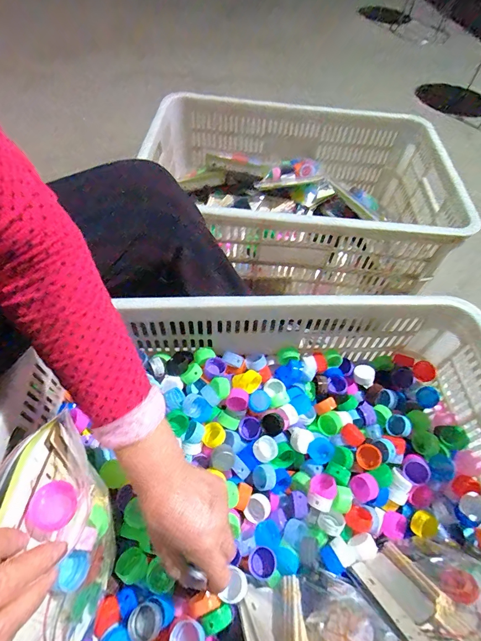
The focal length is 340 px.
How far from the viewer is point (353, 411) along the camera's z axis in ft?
1.713

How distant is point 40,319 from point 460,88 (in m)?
1.879

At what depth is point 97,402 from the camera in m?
0.306

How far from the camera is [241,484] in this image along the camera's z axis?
1.499ft

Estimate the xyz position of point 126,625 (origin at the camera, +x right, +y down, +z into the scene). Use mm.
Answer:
(-117, 315, 355)

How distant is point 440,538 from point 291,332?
1.078 ft

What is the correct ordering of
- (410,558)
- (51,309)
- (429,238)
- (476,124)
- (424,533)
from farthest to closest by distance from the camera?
(476,124)
(429,238)
(424,533)
(410,558)
(51,309)

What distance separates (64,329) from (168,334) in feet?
0.732

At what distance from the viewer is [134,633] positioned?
1.158ft

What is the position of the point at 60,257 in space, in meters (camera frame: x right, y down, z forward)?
(-0.145, -0.051, 0.277)

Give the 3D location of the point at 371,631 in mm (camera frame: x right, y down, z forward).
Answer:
(120, 285, 315)

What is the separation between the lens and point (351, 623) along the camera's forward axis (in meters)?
0.325

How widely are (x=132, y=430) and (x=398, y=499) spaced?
370mm

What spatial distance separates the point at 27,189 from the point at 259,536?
17.15 inches

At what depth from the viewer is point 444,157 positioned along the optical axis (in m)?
0.693

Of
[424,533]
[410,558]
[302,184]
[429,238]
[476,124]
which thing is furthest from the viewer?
[476,124]

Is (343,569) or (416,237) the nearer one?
(343,569)

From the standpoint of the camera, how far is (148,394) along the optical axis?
1.064 feet

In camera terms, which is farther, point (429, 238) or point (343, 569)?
point (429, 238)

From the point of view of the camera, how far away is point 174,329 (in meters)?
0.500

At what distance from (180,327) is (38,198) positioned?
0.269m

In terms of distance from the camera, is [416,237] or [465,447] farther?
[416,237]

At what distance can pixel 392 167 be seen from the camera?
845 mm
